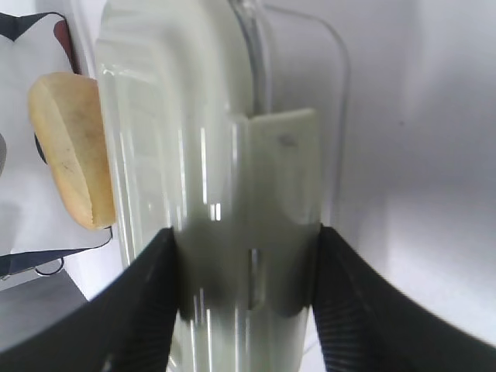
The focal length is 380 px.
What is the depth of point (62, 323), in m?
0.069
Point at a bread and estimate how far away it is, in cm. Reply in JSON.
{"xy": [70, 154], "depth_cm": 24.9}
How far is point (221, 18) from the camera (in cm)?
8.8
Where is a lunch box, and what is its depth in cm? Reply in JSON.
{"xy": [201, 154], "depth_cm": 9.5}
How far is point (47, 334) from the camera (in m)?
0.067
